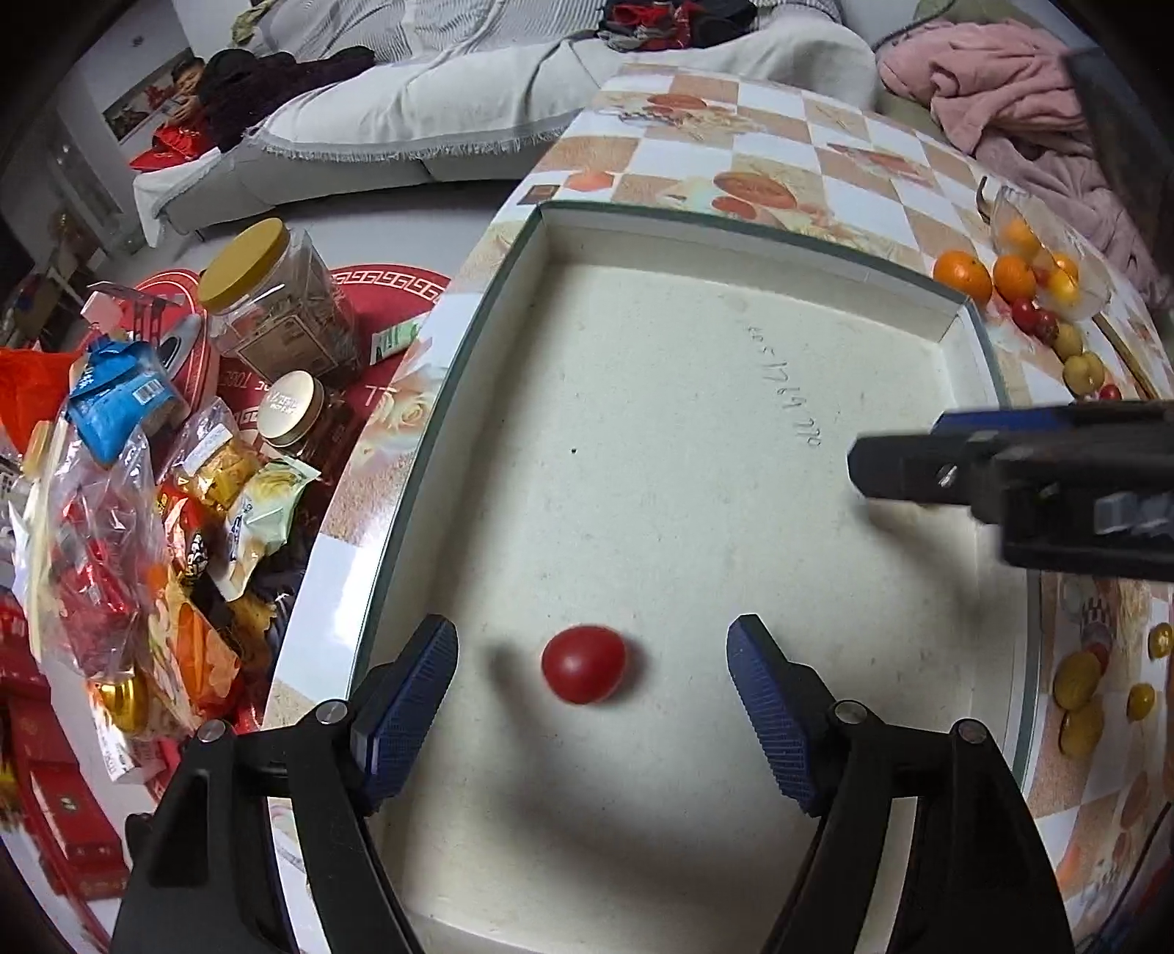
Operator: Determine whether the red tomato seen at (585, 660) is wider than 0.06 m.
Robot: nope
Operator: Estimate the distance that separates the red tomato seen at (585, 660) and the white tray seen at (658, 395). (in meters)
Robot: 0.10
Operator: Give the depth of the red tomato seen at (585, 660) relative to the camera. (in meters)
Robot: 0.12
